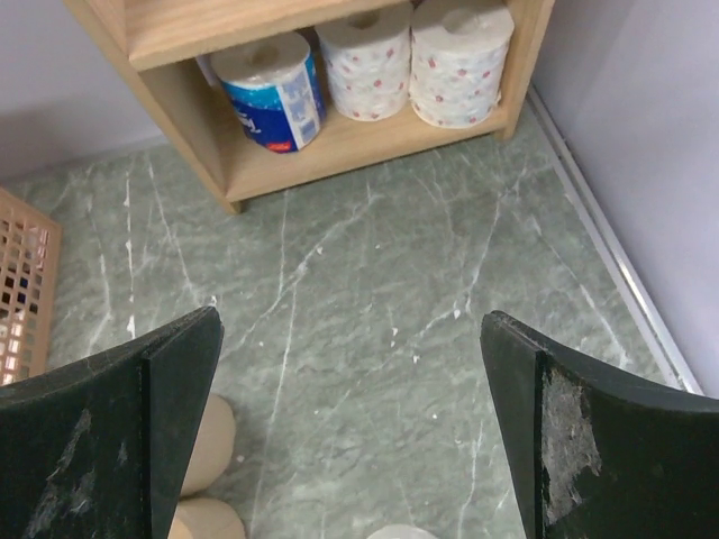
For alignment with the blue-marked roll at [267, 76], is a left correction of the hand required?
(A) Yes
(B) No
A

Moving forward 20 inches along where it's aimed, does the hand stay short of the blue-marked roll at [267, 76]?
(A) Yes
(B) No
B

